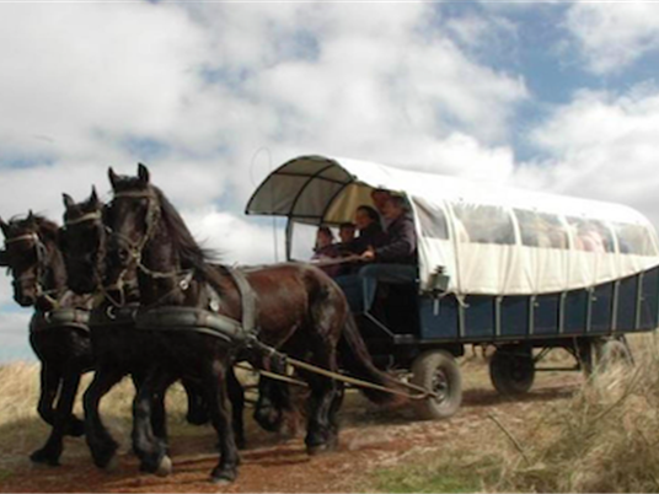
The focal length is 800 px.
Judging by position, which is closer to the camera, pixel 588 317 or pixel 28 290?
pixel 28 290

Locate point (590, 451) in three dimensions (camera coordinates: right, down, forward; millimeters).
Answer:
(1835, 1438, 5647)

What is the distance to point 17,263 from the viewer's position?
7.23 m

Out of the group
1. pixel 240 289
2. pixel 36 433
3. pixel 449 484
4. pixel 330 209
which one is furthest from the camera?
pixel 330 209

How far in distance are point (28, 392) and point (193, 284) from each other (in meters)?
6.21

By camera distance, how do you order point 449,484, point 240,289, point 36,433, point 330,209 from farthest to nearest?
point 330,209
point 36,433
point 240,289
point 449,484

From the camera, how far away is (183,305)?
6.29 m

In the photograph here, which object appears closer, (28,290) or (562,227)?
(28,290)

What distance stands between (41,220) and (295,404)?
10.2 ft

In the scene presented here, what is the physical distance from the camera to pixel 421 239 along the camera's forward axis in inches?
331

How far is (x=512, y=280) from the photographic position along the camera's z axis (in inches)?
375

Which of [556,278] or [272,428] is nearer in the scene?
[272,428]

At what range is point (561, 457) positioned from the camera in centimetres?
575

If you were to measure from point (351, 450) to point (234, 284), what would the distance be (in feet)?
6.31

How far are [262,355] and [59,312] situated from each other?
1.96 meters

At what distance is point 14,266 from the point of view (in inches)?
285

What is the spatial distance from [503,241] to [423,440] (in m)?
2.92

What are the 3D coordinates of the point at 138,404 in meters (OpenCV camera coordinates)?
(-1.47, 1.22, 6.16)

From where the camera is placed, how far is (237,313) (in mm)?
6725

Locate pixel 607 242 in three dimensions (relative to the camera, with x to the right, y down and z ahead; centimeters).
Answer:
(378, -6, 1093)

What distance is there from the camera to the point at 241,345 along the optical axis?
6.56 meters

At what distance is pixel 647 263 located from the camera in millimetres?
11480

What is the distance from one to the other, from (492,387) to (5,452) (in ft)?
24.5
